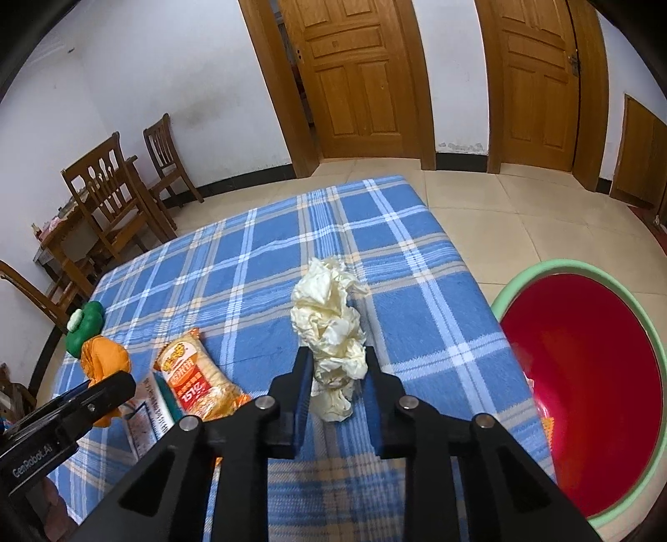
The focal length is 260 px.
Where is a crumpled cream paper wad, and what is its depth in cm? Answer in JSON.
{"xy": [329, 317], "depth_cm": 11.6}
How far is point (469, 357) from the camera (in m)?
0.131
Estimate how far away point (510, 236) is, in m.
0.931
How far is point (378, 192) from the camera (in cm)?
27.5
